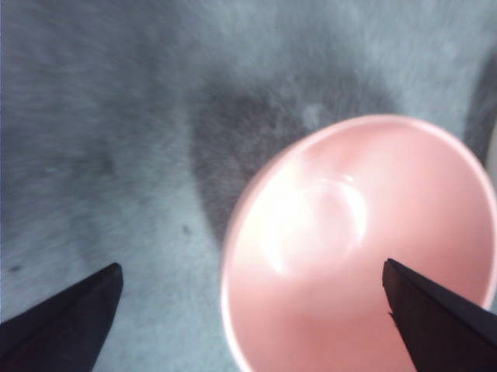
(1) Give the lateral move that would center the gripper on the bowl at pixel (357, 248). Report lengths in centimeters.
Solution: right by 5.5
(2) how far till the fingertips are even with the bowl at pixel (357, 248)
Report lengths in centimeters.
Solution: 6.2
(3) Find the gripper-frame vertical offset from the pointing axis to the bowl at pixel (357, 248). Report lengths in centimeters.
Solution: down by 2.7
